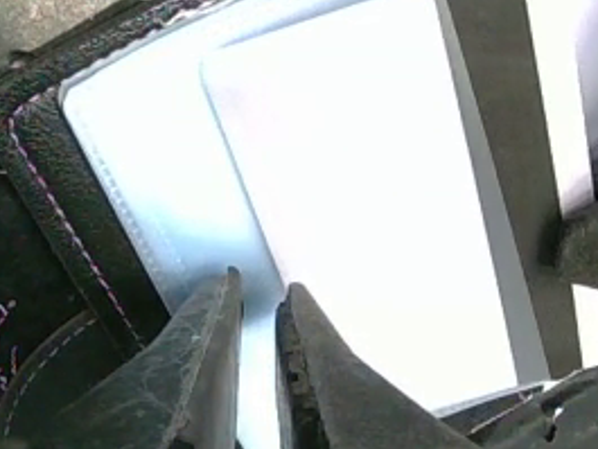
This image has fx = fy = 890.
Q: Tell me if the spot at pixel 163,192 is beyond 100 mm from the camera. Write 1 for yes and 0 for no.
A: 1
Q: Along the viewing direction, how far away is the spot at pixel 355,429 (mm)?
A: 85 mm
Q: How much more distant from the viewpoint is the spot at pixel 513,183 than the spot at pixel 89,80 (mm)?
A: 23 mm
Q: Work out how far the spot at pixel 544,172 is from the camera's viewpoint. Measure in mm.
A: 147 mm
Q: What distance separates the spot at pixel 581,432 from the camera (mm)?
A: 249 mm
